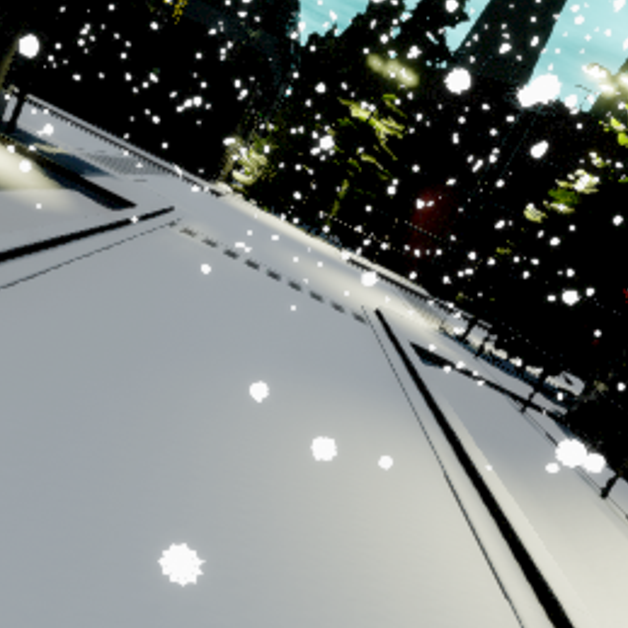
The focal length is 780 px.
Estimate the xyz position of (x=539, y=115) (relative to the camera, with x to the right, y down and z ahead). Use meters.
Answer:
(11.58, -10.55, 46.68)

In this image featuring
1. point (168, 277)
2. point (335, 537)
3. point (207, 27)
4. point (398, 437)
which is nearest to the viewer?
point (335, 537)

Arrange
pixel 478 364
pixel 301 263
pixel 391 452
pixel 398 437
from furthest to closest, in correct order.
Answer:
pixel 301 263
pixel 478 364
pixel 398 437
pixel 391 452

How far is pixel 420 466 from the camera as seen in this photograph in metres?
11.5

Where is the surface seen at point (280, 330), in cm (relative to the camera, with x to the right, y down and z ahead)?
(-77, 37, 1575)

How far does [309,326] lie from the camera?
18.0 m

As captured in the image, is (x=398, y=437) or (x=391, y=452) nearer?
(x=391, y=452)

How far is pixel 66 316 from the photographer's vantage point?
9.56m

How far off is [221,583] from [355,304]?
69.1 feet

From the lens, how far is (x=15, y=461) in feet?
18.1

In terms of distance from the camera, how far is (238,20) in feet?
144

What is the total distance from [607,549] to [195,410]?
7.35 m

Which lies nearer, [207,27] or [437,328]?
[437,328]

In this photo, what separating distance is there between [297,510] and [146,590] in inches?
110

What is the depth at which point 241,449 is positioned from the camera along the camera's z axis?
329 inches

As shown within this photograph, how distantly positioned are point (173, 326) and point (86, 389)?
4.27 metres

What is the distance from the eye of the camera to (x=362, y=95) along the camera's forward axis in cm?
5311

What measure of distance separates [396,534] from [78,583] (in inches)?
177

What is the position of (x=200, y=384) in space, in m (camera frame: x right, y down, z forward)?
(-1.48, 0.91, 9.75)

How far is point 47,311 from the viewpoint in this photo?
30.6 ft

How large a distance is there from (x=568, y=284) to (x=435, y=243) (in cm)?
2338

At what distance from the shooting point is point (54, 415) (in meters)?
6.62
